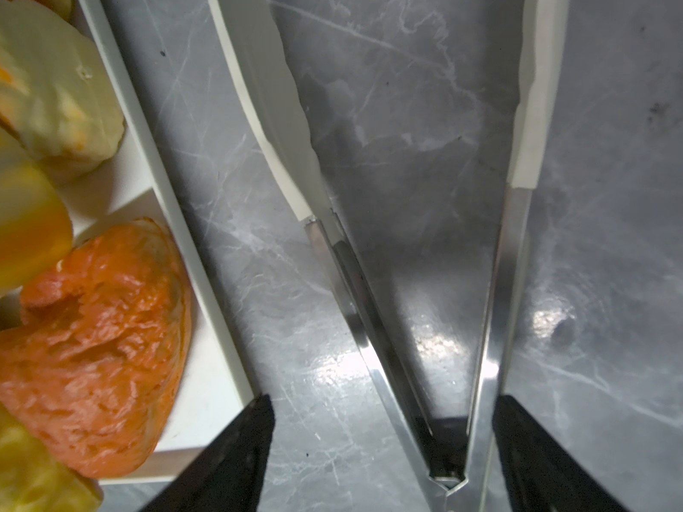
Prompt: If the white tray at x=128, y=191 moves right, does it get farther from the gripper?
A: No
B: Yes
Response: A

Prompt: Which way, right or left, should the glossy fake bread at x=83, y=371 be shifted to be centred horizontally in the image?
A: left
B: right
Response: B

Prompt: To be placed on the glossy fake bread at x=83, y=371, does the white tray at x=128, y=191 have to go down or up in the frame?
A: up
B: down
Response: B

